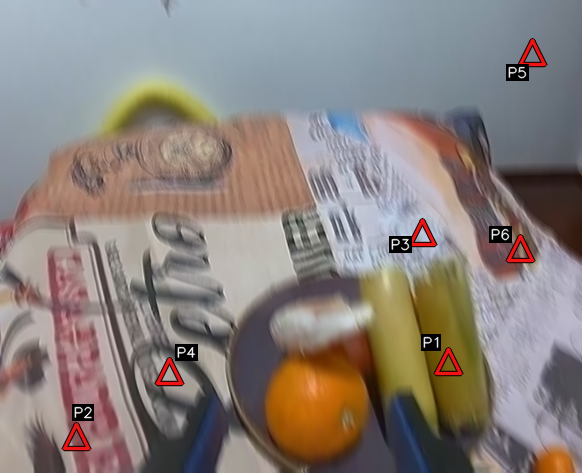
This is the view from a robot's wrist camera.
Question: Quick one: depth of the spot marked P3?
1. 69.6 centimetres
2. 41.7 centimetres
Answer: 2

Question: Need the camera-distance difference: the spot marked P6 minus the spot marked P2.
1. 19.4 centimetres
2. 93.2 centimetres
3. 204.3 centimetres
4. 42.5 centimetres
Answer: 1

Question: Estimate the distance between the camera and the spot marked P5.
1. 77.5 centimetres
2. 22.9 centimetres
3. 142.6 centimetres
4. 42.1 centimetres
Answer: 3

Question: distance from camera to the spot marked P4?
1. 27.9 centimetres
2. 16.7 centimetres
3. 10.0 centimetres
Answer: 1

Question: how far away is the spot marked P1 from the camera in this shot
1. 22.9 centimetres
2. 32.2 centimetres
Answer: 1

